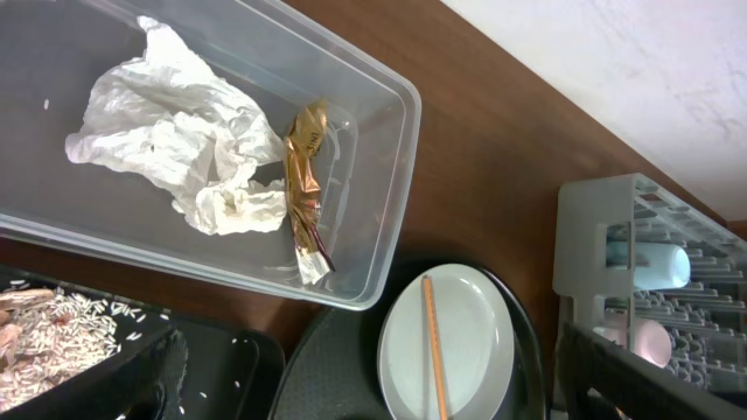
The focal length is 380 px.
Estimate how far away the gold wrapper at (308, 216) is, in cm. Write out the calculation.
Actual span ≈ 15.1 cm
Opposite edges: (304, 109), (311, 283)
Apparent span = sqrt((311 - 304)^2 + (283 - 109)^2) = 174 px
Depth = focal length * actual span / apparent span = 380 * 15.1 / 174 = 33.0 cm
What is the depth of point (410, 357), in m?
0.395
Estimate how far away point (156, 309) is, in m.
0.287
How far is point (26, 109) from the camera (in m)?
0.258
